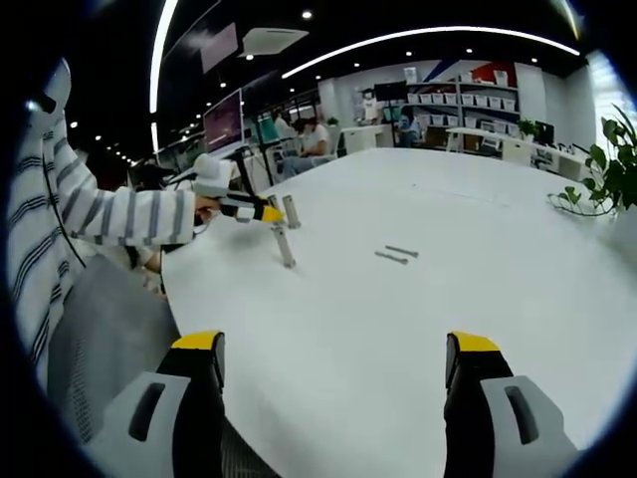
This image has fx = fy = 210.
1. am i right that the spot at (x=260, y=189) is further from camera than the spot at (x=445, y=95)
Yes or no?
No.
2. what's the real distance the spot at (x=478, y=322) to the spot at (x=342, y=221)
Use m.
0.30
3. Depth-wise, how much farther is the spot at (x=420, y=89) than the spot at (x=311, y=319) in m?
3.58
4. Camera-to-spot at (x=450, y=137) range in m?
2.43
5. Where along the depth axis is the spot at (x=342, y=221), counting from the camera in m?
0.41
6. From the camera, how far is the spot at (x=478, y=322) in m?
0.17
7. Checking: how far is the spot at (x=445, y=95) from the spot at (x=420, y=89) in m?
0.67
